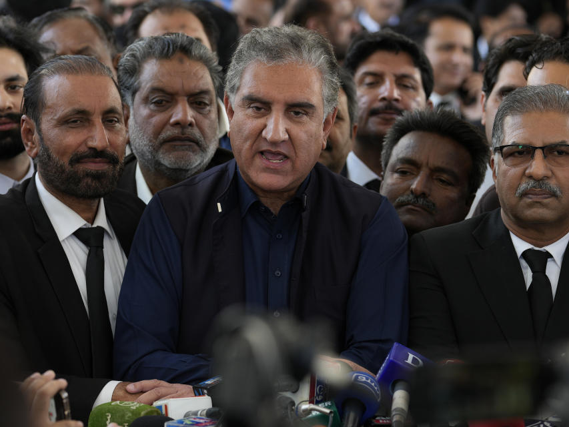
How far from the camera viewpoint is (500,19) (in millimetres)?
9630

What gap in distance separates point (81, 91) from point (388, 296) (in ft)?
4.73

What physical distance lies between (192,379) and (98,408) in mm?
462

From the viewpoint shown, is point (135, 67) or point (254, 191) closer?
point (254, 191)

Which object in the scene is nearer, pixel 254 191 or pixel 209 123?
pixel 254 191

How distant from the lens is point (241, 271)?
309 cm

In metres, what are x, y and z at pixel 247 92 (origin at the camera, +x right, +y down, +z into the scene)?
(-0.13, -0.43, 3.05)

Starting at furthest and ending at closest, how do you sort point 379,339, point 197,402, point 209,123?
point 209,123 > point 379,339 > point 197,402

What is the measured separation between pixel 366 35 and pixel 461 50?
218 centimetres

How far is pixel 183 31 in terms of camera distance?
18.5 ft

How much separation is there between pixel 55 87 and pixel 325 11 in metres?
4.08

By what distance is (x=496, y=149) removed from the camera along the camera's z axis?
10.5ft

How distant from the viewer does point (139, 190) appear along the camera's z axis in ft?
14.4

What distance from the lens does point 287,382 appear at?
1.82m

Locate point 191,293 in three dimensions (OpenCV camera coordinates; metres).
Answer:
(-0.34, 0.29, 3.07)

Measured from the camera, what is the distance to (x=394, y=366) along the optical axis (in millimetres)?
2434

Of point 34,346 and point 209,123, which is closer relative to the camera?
point 34,346

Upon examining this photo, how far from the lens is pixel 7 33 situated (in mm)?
4636

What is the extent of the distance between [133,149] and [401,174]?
1419mm

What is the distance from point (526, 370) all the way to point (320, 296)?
1.55 m

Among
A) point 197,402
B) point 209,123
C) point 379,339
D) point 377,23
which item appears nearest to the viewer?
point 197,402

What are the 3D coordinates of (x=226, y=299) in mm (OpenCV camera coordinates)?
(-207, 308, 3041)

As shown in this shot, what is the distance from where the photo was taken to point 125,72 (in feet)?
14.8
